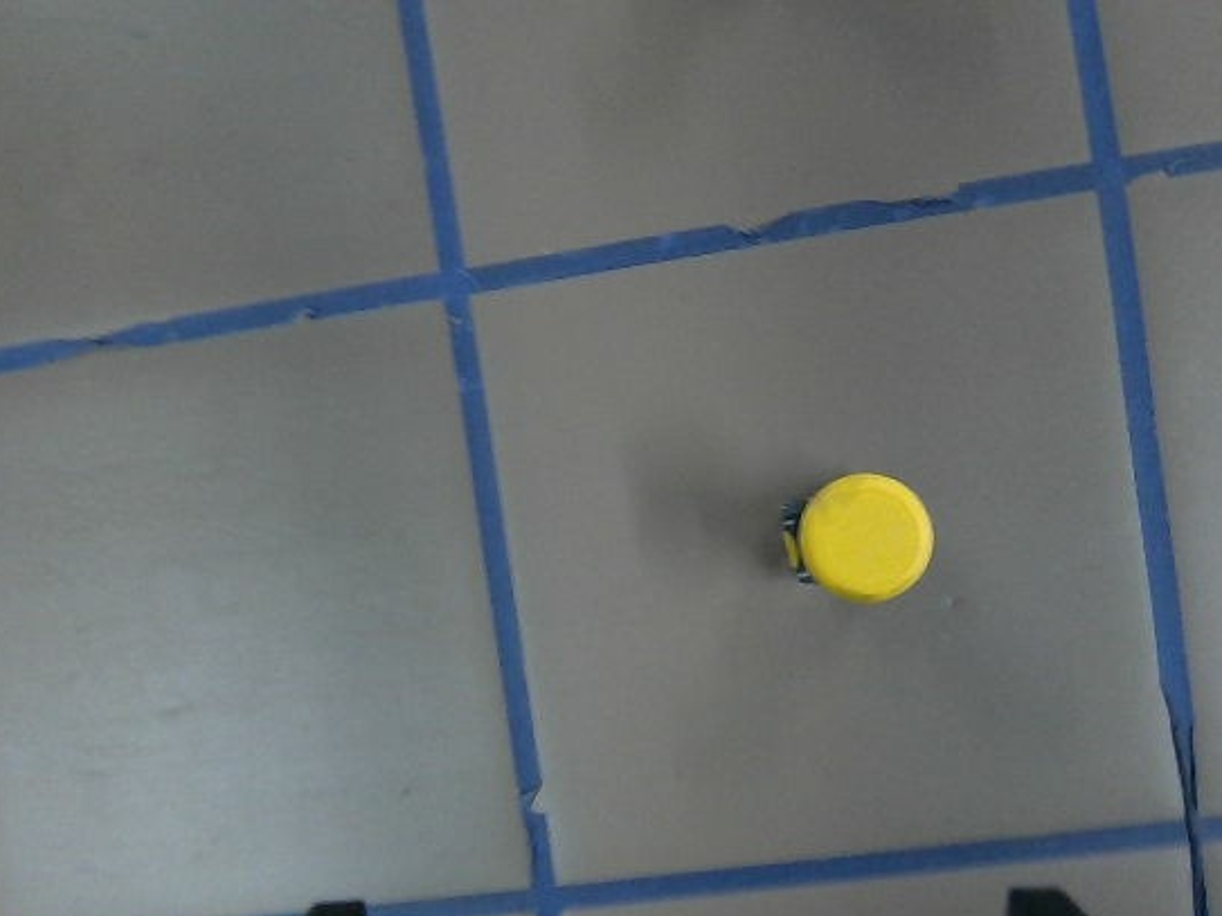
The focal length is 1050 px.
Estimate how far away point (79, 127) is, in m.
0.407
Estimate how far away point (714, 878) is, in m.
0.398
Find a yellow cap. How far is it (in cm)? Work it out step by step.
Location: (865, 530)
Edges: (800, 537), (932, 537)
Apparent span = 932 - 800 = 132 px
Real span ≈ 3.8 cm
Distance from the camera = focal length × real span / apparent span = 1050 × 3.8 / 132 = 30.2 cm
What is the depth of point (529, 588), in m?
0.399
